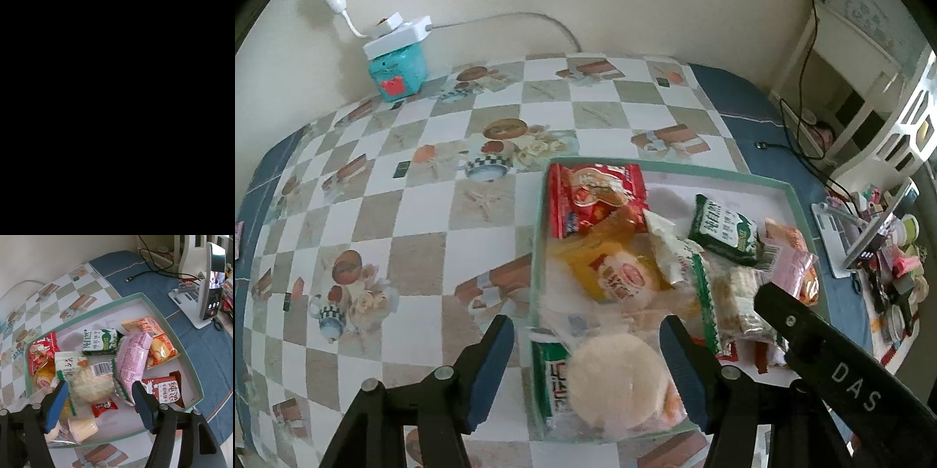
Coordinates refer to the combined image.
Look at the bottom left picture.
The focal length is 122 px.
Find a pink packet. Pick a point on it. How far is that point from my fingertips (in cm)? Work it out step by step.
Where the fingertips would meet: at (99, 383), depth ≈ 12.9 cm
Pink packet: at (133, 361), depth ≈ 14.8 cm
Forward = object depth - fingertip depth = 14.8 - 12.9 = 1.9 cm
Right of the fingertips ≈ 4.2 cm
Down from the fingertips ≈ -2.3 cm
Straight-line distance = √(forward² + right² + down²) = √(1.9² + 4.2² + (-2.3)²) = 5.2 cm
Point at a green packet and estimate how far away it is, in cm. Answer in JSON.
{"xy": [102, 341], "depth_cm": 20.4}
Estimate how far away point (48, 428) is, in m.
0.06
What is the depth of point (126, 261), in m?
0.34
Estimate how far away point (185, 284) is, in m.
0.23
